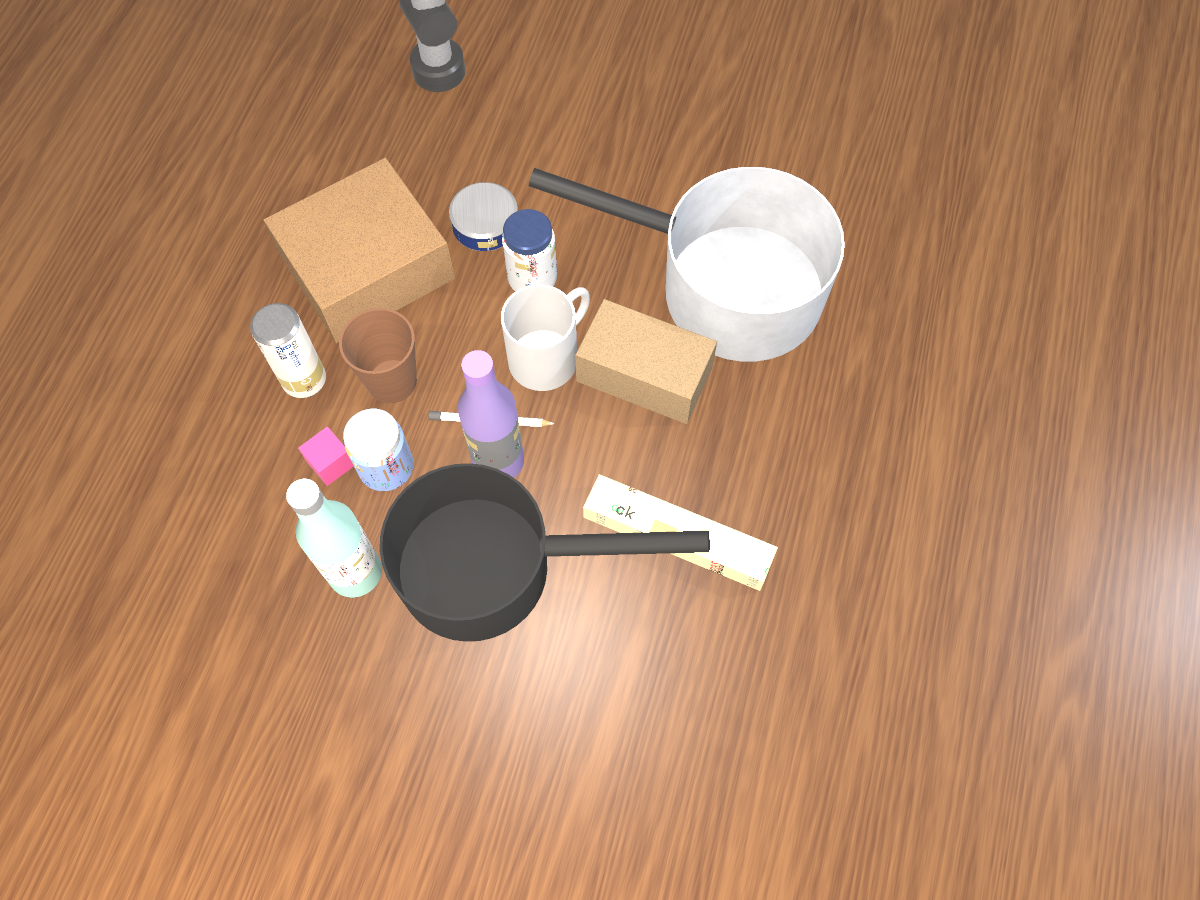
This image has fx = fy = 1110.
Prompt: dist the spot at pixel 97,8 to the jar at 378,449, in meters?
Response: About 0.9 meters apart.

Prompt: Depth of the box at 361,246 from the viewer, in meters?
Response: Maybe 1.3 meters.

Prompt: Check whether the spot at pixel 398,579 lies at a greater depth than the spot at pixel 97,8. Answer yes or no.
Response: no

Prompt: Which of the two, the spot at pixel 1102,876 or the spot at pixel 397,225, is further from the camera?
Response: The spot at pixel 397,225.

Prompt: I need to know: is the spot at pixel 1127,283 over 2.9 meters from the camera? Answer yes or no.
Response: no

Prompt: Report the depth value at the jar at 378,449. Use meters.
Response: About 1.2 meters from the camera.

